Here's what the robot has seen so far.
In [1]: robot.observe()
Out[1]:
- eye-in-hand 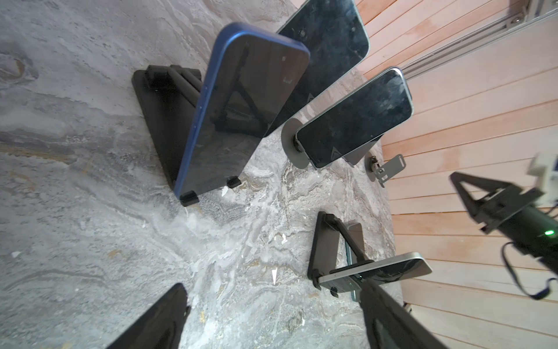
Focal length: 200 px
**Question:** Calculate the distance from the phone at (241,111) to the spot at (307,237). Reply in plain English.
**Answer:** ~10.2 in

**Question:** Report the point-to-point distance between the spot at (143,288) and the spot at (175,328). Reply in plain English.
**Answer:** Straight line: 4.7 in.

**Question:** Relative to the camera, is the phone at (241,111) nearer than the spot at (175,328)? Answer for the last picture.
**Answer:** No

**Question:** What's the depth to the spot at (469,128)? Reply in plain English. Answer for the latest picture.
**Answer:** The spot at (469,128) sits about 22.8 in away.

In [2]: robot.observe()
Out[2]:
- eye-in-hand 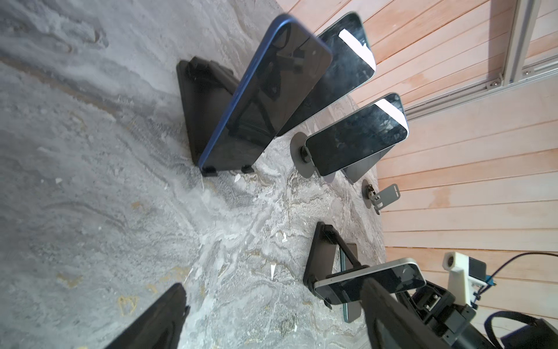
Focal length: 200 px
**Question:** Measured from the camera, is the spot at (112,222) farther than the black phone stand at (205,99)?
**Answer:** No

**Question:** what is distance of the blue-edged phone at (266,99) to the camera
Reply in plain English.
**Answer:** I'd say 6.4 in.

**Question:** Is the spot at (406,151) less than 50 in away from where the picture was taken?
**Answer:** Yes

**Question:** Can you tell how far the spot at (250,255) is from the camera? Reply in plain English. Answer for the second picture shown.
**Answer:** It's 10.0 in away.

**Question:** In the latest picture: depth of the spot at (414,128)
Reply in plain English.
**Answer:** The camera is 29.0 in from the spot at (414,128).

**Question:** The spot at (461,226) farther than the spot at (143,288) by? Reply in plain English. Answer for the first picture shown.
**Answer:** Something like 16.3 in.

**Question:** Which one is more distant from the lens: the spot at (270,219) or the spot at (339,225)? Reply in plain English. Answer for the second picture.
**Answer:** The spot at (339,225) sits farther back.

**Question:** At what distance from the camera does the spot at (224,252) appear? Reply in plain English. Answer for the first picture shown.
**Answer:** 9.0 in from the camera.

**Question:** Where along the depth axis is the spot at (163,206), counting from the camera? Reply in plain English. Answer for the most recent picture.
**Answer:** The spot at (163,206) sits about 7.4 in away.

